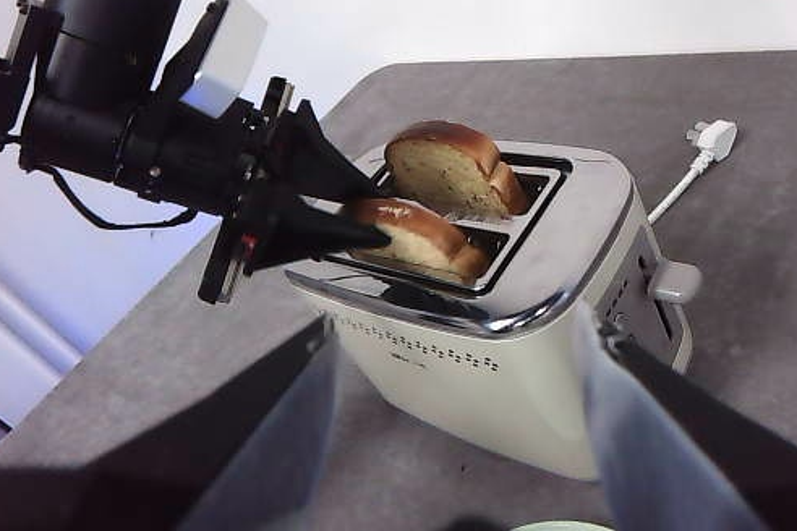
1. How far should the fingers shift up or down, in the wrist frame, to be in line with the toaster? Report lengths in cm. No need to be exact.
A correction of 17 cm down.
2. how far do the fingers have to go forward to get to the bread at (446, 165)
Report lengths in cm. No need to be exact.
Roughly 35 cm.
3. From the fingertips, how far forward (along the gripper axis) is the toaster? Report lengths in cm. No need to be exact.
Around 25 cm forward.
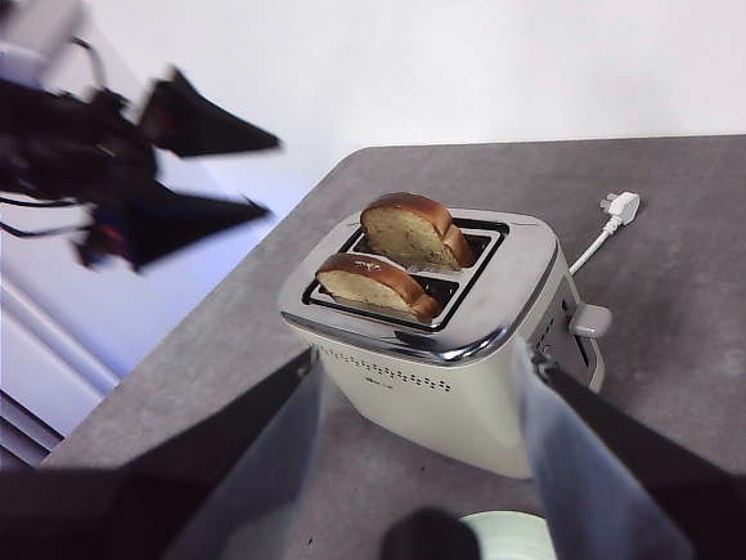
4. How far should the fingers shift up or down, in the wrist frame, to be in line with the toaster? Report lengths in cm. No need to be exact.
A correction of 17 cm down.
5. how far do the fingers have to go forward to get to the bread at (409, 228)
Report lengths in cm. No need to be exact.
Roughly 35 cm.
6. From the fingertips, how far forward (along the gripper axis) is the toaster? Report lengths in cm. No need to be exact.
Around 25 cm forward.
